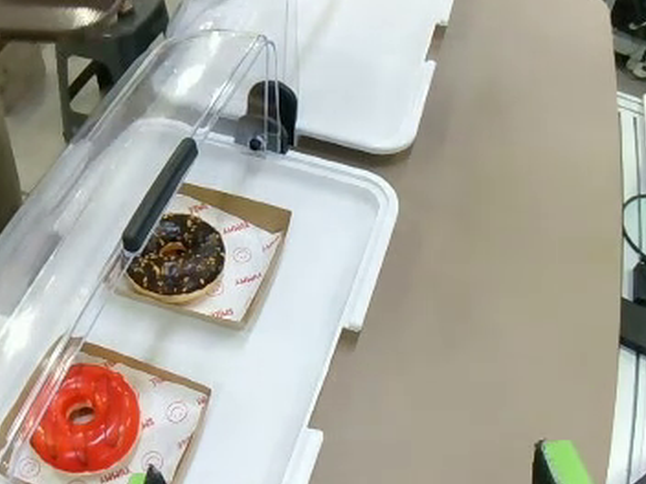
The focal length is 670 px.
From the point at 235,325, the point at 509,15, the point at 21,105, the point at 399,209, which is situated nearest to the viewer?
the point at 235,325

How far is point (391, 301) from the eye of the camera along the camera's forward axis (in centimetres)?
64.5

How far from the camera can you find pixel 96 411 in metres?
0.488

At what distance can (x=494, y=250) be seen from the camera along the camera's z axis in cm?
72.3

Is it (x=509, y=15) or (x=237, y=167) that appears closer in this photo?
(x=237, y=167)

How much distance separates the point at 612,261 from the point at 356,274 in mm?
340

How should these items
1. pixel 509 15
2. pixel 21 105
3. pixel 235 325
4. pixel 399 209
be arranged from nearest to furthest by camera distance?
pixel 235 325
pixel 399 209
pixel 509 15
pixel 21 105

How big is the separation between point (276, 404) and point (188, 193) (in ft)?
0.776

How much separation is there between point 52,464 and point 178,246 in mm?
232

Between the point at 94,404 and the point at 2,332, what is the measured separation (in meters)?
0.108

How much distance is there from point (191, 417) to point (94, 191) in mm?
195

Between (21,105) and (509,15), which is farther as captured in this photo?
(21,105)

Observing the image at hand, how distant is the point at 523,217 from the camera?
763 millimetres

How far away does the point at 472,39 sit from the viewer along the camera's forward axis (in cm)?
100.8

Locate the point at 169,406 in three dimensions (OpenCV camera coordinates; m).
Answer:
(-0.122, 0.131, 0.510)

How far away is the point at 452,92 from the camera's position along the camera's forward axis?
2.950 feet

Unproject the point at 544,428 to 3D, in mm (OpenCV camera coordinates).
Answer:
(211, 173, 590)

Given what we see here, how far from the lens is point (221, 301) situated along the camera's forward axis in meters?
0.583

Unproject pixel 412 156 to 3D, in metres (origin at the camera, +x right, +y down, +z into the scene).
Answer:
(0.107, -0.103, 0.792)

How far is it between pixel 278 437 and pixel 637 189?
762 mm

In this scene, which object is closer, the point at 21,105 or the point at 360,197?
the point at 360,197

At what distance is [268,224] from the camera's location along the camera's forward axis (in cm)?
64.7

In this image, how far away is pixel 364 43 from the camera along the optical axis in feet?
2.926
